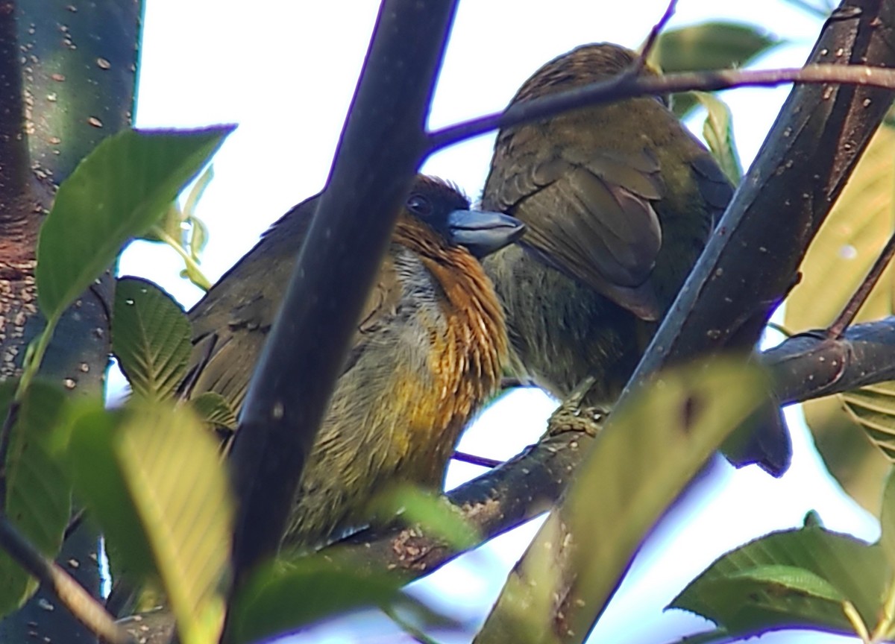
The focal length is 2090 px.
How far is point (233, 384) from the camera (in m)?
0.48
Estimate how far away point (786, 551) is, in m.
0.31
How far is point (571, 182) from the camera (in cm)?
61.6
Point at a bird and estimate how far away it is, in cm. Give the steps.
Pixel: (603, 232)
Edges: (573, 50), (609, 408)
Size in the image = √((609 − 573)² + (408 − 50)²) = 360 px
True size ≈ 10.3 cm
Depth = focal length × true size / size in the image = 2090 × 10.3 / 360 = 59.8 cm
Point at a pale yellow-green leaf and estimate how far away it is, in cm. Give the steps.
Pixel: (720, 135)
Edges: (707, 92), (737, 184)
Size in the image = √((737 − 707)² + (184 − 92)²) = 97 px
True size ≈ 2.4 cm
Depth = focal length × true size / size in the image = 2090 × 2.4 / 97 = 51.7 cm
